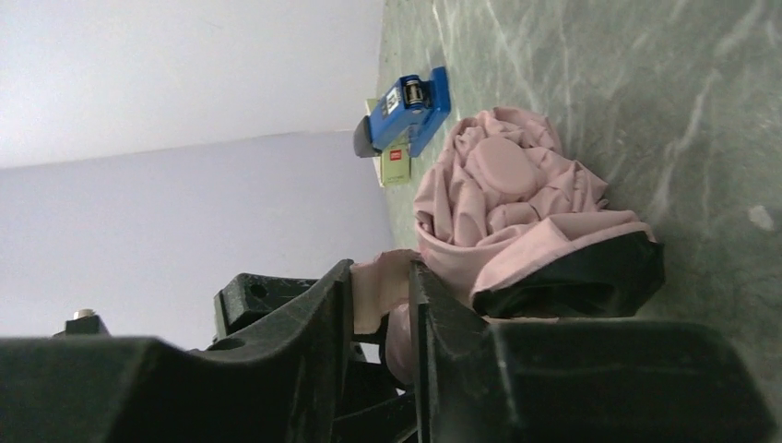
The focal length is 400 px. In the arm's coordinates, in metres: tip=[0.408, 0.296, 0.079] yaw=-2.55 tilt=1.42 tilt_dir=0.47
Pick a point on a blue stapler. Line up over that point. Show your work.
Blue stapler: pixel (411, 110)
Going straight down, the gripper lands at: (382, 269)
Error right in the picture ~ -0.153 m (measured parallel to the ground, though from here the point appears right of the landing spot)
Error up in the picture ~ -0.019 m (measured parallel to the ground, though from here the point appears above the landing spot)
Picture right, in the arm's axes = (cos(yaw), sin(yaw)) = (cos(-2.55), sin(-2.55)) = (-0.830, -0.558)
Picture up, in the arm's axes = (-sin(yaw), cos(yaw)) = (0.558, -0.830)
Move = error right * picture right + error up * picture up = -0.153 * (-0.830, -0.558) + (-0.019) * (0.558, -0.830) = (0.116, 0.101) m
Target = tip + move = (0.408, 0.296) + (0.116, 0.101) = (0.524, 0.397) m
Length of the move = sqrt(0.116**2 + 0.101**2) = 0.154 m
Lined up before the move (within 0.02 m)? 0.154 >= 0.02, so no
